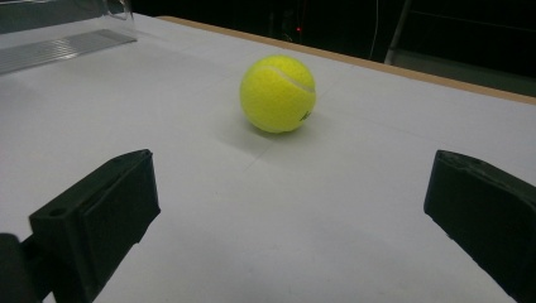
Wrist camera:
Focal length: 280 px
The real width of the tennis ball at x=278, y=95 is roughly 2.4 inches.
